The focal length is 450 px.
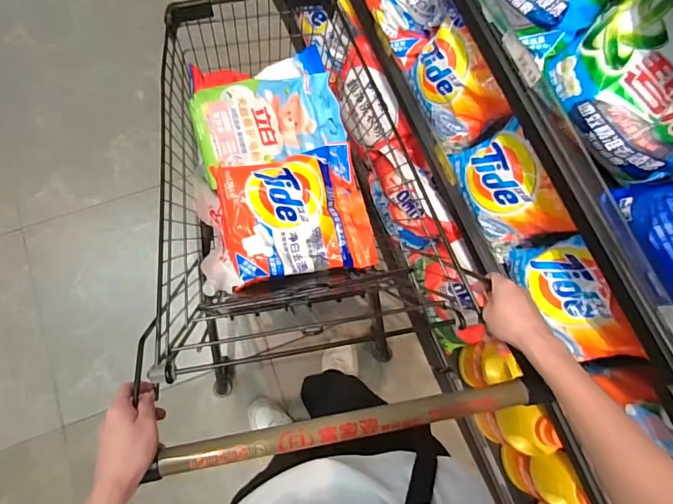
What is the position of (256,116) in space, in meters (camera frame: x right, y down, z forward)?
(-0.171, -0.285, 0.908)

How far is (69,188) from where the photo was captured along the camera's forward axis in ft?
4.46

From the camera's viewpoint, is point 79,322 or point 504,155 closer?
point 504,155

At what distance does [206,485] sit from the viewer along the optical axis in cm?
124.6

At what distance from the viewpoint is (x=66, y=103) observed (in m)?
1.38

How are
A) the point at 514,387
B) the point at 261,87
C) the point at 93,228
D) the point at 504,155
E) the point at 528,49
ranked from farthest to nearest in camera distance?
the point at 93,228, the point at 261,87, the point at 504,155, the point at 528,49, the point at 514,387

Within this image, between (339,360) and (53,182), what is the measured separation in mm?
1062

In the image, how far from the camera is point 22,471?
1.21 metres

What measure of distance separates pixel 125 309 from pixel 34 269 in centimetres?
30.5

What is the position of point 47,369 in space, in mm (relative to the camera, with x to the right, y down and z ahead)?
(-849, 343, 1267)

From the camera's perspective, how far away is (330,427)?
48.5 centimetres

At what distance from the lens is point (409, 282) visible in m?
1.27

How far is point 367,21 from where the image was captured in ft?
3.54

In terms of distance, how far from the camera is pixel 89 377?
4.250 feet

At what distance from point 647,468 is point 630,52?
458 mm

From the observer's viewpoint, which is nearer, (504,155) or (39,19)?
(504,155)

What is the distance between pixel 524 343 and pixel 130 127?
134.0 centimetres

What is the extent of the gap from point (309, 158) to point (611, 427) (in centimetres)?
64.5

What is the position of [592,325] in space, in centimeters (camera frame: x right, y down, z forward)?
(43.0, 12.1, 82.5)

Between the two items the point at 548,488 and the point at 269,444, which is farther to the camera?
the point at 548,488

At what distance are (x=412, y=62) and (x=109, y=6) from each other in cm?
123.0

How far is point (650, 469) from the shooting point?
405mm

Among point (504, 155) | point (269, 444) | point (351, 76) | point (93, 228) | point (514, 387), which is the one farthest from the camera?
point (93, 228)
